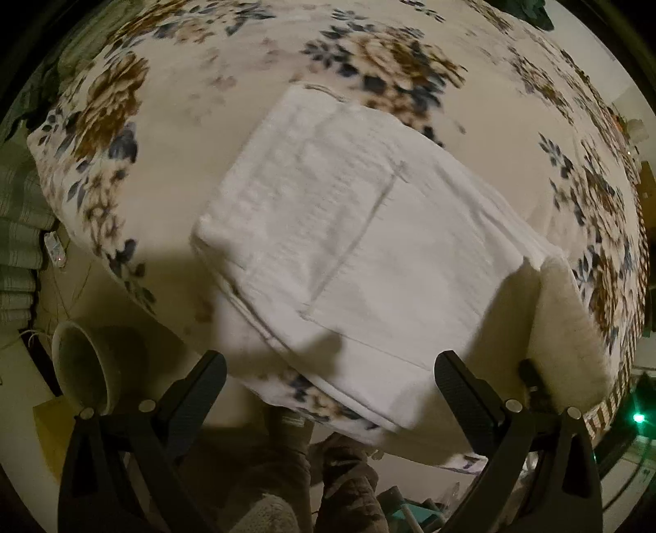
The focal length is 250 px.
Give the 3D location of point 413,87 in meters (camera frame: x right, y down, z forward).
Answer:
(0.084, -0.192, 0.189)

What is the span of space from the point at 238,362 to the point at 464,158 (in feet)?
0.883

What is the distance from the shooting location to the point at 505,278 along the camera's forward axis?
19.4 cm

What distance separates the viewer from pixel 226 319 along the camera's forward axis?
188 millimetres

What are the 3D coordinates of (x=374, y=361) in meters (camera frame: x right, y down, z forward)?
(0.034, 0.063, 0.183)

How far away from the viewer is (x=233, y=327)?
0.617 feet

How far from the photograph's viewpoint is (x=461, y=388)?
0.080 meters

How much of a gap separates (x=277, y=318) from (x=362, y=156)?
0.138 metres

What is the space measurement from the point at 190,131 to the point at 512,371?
391 millimetres

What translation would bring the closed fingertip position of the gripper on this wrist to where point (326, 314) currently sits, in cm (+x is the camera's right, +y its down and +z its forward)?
(-0.2, -1.0, 4.7)

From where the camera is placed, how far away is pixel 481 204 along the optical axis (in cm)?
19.0

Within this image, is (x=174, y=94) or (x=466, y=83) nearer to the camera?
(x=174, y=94)

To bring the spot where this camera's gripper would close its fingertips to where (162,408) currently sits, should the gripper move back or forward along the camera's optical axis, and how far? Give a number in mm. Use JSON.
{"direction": "back", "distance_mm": 71}

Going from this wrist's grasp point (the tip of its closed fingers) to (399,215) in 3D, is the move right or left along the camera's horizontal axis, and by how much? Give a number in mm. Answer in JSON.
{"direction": "right", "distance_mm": 54}

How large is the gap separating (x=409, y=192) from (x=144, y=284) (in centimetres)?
24.1

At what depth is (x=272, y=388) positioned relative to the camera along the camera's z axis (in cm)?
19.4

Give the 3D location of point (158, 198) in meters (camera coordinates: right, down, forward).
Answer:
(-0.150, -0.071, 0.176)

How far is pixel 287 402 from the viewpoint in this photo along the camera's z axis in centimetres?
19.7

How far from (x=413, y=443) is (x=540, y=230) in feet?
0.849

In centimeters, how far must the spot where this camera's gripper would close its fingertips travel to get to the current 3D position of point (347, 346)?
5.5

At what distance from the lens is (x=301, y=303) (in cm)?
17.6

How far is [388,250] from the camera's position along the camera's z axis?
0.183 meters

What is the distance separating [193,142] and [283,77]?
0.328 ft
